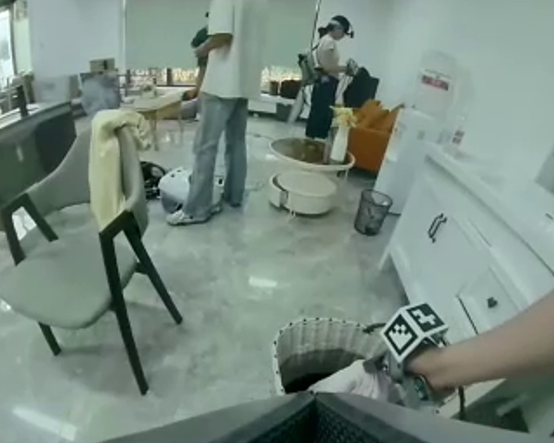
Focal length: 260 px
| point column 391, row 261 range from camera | 5.1 feet |
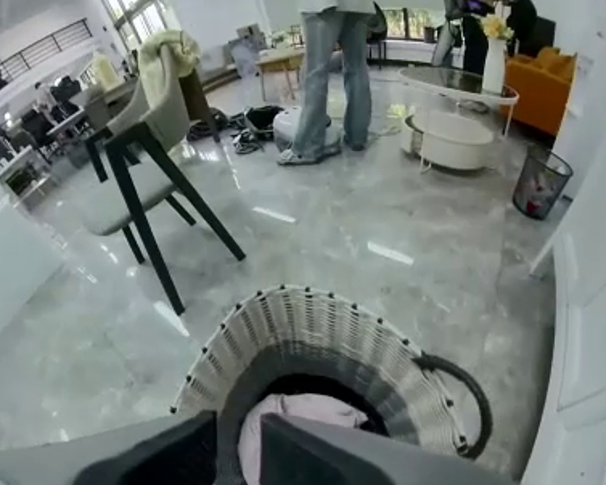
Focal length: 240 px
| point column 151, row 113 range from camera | 1.7 feet |
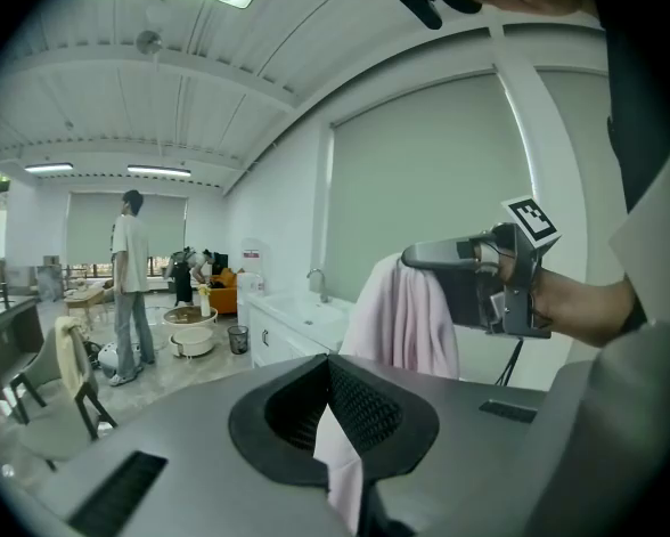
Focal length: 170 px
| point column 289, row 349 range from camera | 3.2 feet |
